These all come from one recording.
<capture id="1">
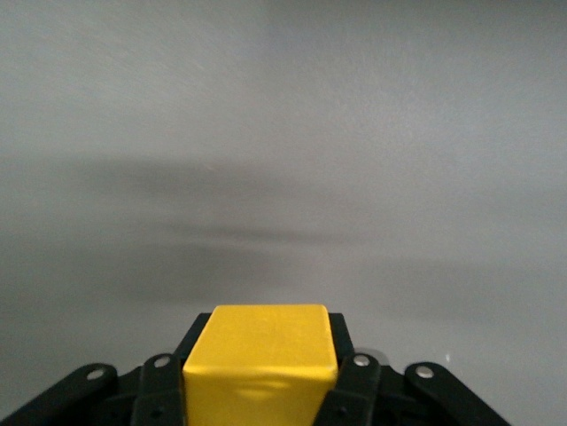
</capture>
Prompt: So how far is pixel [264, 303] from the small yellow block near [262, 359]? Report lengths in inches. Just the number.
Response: 8.7

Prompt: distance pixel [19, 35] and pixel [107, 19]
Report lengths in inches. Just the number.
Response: 2.7

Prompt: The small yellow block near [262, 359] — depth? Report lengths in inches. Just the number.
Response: 4.1

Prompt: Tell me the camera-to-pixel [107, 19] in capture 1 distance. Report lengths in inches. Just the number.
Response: 10.0

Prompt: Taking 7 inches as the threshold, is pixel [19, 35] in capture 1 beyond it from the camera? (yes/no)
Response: Yes.

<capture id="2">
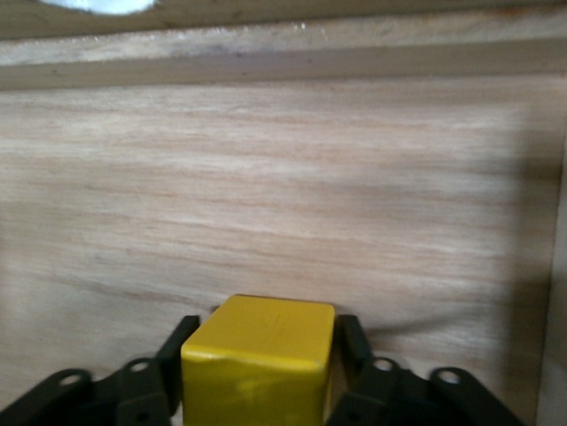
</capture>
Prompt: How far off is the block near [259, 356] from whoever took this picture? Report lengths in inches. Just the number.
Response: 4.4

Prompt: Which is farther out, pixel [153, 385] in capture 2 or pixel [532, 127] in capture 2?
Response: pixel [532, 127] in capture 2

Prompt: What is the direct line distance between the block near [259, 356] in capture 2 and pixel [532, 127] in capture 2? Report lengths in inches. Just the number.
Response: 5.1

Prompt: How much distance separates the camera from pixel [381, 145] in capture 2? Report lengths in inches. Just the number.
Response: 5.6

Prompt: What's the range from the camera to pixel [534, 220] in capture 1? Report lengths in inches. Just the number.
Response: 11.6

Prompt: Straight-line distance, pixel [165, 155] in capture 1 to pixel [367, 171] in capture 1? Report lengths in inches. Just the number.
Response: 6.6

